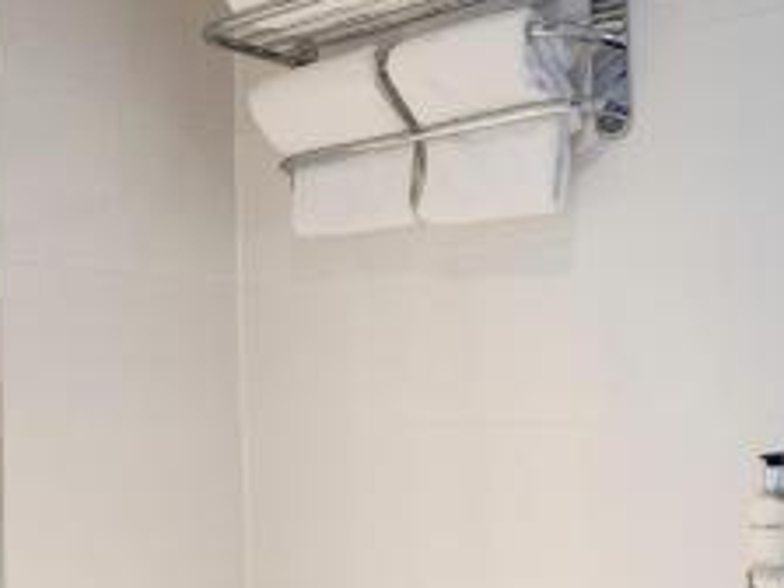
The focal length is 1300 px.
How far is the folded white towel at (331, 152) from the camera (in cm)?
190.1
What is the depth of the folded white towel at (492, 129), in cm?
171.3
